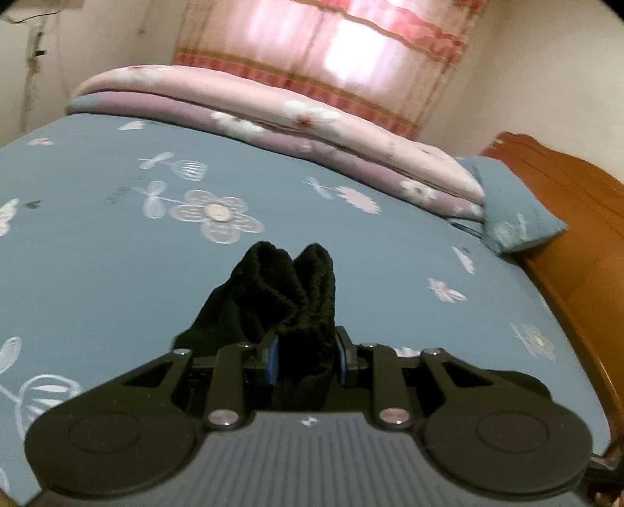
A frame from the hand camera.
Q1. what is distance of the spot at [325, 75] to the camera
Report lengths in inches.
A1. 80.0 inches.

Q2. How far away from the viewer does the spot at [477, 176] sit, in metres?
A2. 1.185 metres.

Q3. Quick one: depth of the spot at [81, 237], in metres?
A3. 0.363 metres.

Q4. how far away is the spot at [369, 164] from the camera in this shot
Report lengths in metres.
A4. 1.011 metres.

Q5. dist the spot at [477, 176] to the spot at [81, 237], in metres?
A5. 1.494 metres.

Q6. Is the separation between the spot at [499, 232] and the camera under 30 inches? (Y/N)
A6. N.

